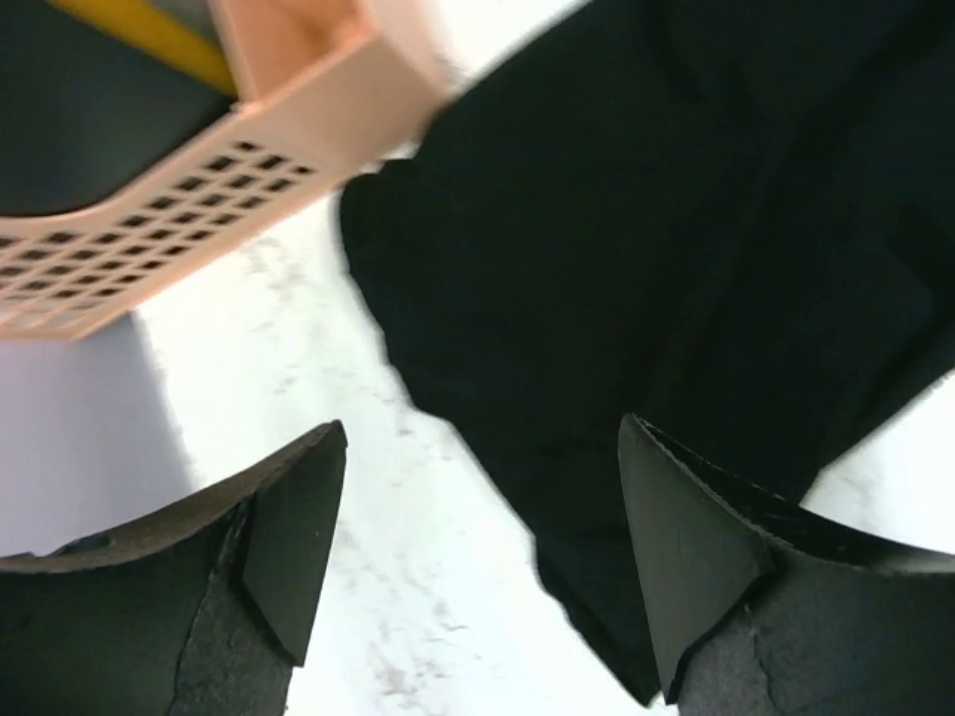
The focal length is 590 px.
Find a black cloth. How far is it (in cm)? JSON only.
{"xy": [678, 220], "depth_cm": 25.3}
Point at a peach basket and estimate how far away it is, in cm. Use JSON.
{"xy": [339, 78], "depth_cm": 24.2}
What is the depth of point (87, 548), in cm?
7.2
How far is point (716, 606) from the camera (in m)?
0.09
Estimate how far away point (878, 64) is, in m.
0.23
